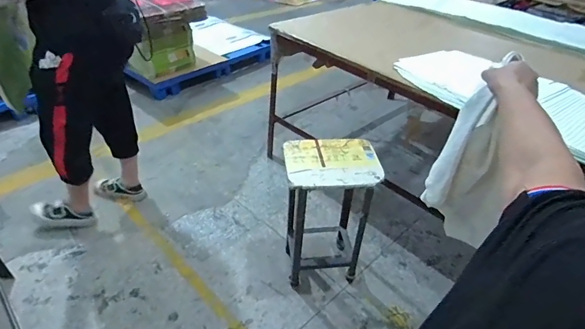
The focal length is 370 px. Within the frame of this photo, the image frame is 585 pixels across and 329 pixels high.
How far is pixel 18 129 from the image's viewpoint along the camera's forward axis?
7.175 ft

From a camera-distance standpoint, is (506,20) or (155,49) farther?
(155,49)

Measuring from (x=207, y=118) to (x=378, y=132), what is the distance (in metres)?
1.220

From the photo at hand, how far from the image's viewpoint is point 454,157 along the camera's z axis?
0.675 meters

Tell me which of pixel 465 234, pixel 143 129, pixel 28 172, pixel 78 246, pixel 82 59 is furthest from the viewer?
pixel 143 129

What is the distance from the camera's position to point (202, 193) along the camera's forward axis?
6.261 ft

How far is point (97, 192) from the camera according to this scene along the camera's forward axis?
1.805m

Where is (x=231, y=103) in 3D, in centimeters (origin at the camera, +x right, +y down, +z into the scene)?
(-44.3, -44.3, 271.2)

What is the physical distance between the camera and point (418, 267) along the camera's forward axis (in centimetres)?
158.0

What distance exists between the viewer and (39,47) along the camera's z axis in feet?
4.204

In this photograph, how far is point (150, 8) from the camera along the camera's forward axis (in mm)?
2437

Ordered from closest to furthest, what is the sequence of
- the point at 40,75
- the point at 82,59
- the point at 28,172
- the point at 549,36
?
1. the point at 40,75
2. the point at 82,59
3. the point at 549,36
4. the point at 28,172

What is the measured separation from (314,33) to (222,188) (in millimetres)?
1114

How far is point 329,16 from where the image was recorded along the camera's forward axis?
220.7 centimetres

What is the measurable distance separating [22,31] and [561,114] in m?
1.931

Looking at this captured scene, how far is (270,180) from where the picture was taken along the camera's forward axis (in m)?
2.070

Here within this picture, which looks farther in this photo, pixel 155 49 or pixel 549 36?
pixel 155 49

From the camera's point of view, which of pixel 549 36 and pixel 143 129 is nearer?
pixel 549 36

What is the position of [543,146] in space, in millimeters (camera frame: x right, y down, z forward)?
(267, -20, 394)

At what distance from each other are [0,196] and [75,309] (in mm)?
965

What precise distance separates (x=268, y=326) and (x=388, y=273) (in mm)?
552

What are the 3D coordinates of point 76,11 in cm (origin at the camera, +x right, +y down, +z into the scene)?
(-71.5, -50.6, 122.6)

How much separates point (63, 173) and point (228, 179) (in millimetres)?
798
